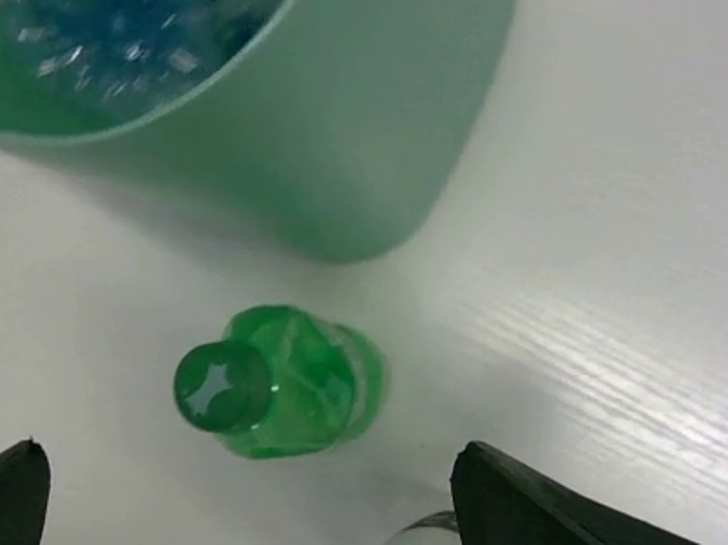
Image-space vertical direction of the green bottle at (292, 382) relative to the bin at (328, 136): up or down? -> down
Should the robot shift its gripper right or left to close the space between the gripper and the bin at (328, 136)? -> right
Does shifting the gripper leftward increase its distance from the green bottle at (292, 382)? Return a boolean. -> True
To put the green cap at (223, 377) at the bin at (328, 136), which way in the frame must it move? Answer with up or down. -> up
